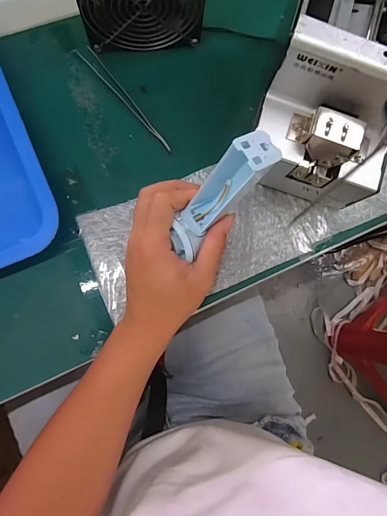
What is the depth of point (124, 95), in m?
0.36
